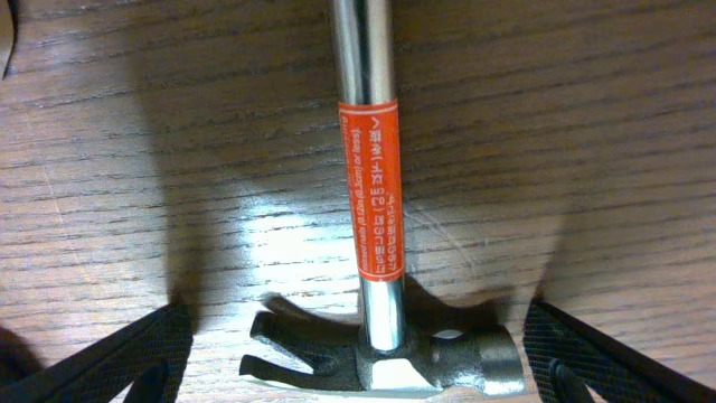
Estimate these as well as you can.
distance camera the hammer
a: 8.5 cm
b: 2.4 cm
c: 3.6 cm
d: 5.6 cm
a
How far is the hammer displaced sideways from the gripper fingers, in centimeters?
Right: 0.6 cm
